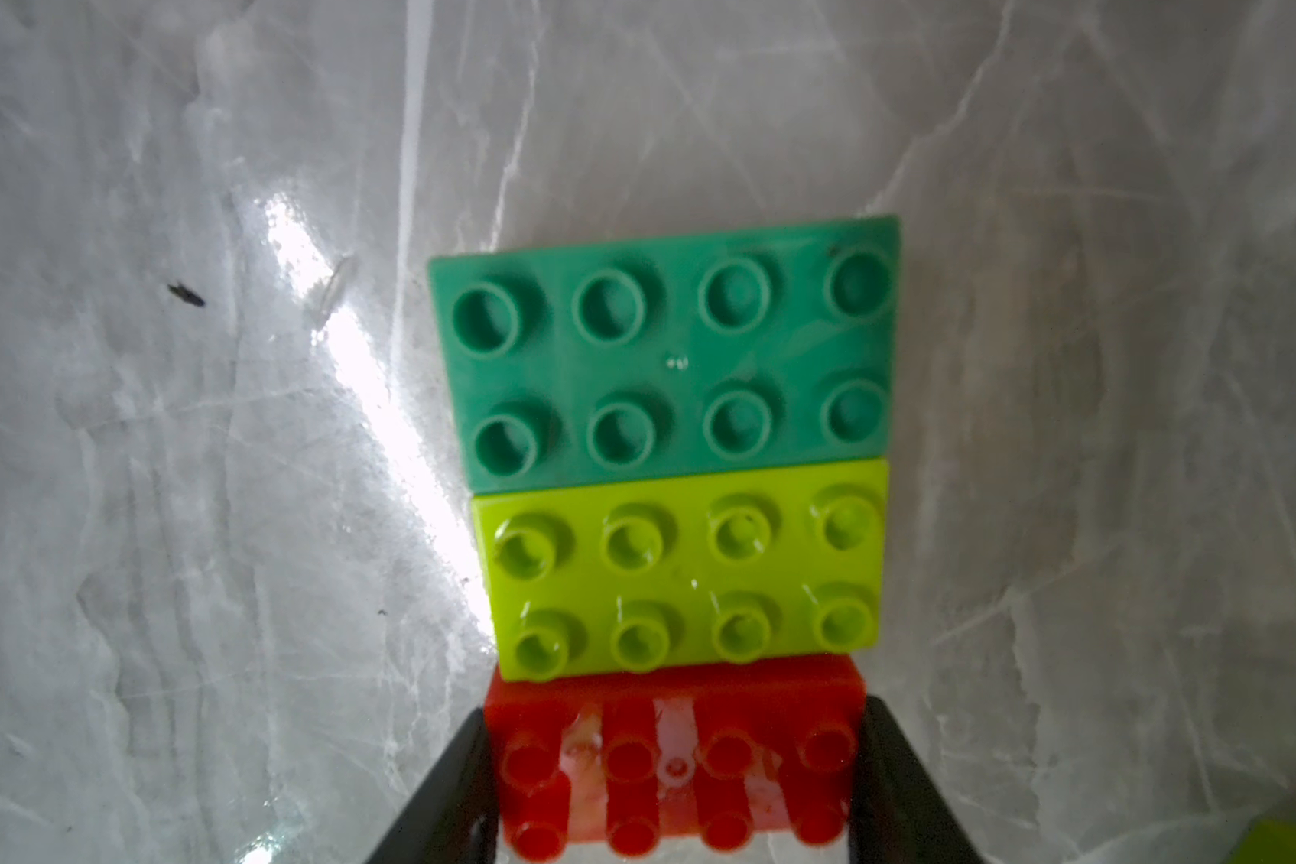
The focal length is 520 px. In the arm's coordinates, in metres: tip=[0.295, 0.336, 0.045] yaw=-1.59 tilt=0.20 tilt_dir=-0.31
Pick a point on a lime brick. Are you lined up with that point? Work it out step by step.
Lime brick: pixel (686, 563)
Going straight down, the gripper lands at: (640, 739)
Offset right in the image ≈ 0.005 m
Offset up in the image ≈ 0.038 m
Image right, in the arm's axes = (cos(yaw), sin(yaw)) = (cos(-1.59), sin(-1.59)) = (-0.019, -1.000)
Image up, in the arm's axes = (-sin(yaw), cos(yaw)) = (1.000, -0.019)
Move = offset right × image right + offset up × image up = 0.005 × (-0.019, -1.000) + 0.038 × (1.000, -0.019) = (0.038, -0.006) m
Target = tip + move = (0.295, 0.336) + (0.038, -0.006) = (0.333, 0.330) m
Length of the move = √(0.038² + (-0.006)²) = 0.038 m
Lined up (within 0.02 m)? 0.038 ≥ 0.02, so no
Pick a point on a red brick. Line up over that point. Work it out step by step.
Red brick: pixel (675, 784)
Going straight down, the gripper lands at: (640, 739)
Offset right in the image ≈ 0.005 m
Offset up in the image ≈ 0.001 m
Image right, in the arm's axes = (cos(yaw), sin(yaw)) = (cos(-1.59), sin(-1.59)) = (-0.019, -1.000)
Image up, in the arm's axes = (-sin(yaw), cos(yaw)) = (1.000, -0.019)
Move = offset right × image right + offset up × image up = 0.005 × (-0.019, -1.000) + 0.001 × (1.000, -0.019) = (0.001, -0.005) m
Target = tip + move = (0.295, 0.336) + (0.001, -0.005) = (0.296, 0.331) m
Length of the move = √(0.001² + (-0.005)²) = 0.005 m
Lined up already (within 0.02 m)? 0.005 < 0.02, so yes
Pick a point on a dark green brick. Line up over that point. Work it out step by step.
Dark green brick: pixel (664, 350)
Going straight down, the gripper lands at: (640, 739)
Offset right in the image ≈ 0.002 m
Offset up in the image ≈ 0.067 m
Image right, in the arm's axes = (cos(yaw), sin(yaw)) = (cos(-1.59), sin(-1.59)) = (-0.019, -1.000)
Image up, in the arm's axes = (-sin(yaw), cos(yaw)) = (1.000, -0.019)
Move = offset right × image right + offset up × image up = 0.002 × (-0.019, -1.000) + 0.067 × (1.000, -0.019) = (0.067, -0.003) m
Target = tip + move = (0.295, 0.336) + (0.067, -0.003) = (0.362, 0.333) m
Length of the move = √(0.067² + (-0.003)²) = 0.067 m
Lined up already (within 0.02 m)? 0.067 ≥ 0.02, so no
